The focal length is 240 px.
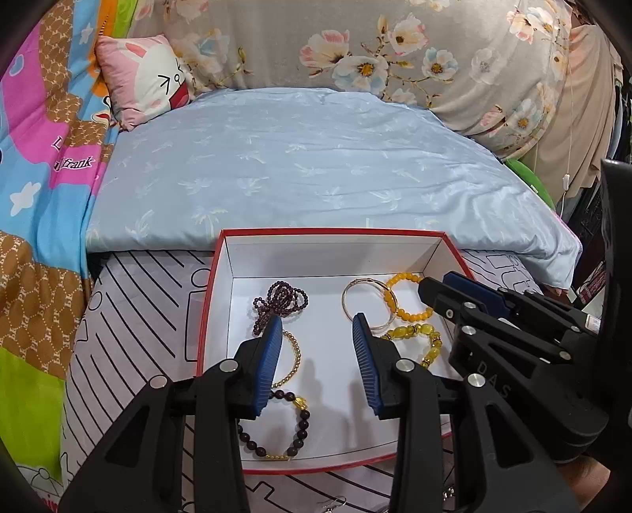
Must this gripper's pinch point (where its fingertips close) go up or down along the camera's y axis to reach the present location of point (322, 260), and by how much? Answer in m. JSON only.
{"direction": "up", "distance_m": 0.031}

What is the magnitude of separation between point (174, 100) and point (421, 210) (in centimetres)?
80.8

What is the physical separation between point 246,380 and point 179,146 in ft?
1.51

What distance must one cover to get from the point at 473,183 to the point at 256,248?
503 millimetres

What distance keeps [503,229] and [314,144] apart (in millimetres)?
389

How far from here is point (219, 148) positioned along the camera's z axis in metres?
0.38

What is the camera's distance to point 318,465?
130 mm

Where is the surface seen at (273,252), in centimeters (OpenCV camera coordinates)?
(-3.9, -0.3, 22.4)

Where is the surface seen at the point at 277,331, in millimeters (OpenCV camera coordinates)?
(-19, 36, 112)

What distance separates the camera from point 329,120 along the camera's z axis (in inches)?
23.11

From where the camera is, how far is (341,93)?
2.485 ft

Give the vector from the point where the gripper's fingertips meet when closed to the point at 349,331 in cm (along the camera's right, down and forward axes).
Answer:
(3.1, 3.5, 8.5)

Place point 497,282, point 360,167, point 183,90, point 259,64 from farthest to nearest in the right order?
point 259,64, point 183,90, point 360,167, point 497,282

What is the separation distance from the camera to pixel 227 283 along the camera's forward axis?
0.21 m

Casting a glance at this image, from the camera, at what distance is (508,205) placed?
0.42 meters

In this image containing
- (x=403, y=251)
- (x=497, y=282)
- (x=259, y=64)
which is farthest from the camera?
(x=259, y=64)

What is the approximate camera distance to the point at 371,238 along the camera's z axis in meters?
0.23

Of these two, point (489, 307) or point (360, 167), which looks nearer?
point (489, 307)

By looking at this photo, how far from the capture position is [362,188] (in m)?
0.33

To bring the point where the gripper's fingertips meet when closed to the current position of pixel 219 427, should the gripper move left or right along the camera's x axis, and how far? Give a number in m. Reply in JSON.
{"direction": "left", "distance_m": 0.025}

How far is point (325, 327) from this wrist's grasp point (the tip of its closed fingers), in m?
0.09

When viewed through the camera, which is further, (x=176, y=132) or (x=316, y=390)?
(x=176, y=132)

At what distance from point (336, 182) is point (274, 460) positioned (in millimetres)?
334

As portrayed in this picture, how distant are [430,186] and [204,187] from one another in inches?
14.32

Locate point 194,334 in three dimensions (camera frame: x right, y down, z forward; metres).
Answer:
(-0.110, 0.070, 0.191)

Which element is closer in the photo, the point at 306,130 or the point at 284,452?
the point at 284,452

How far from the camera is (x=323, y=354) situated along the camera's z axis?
0.647ft
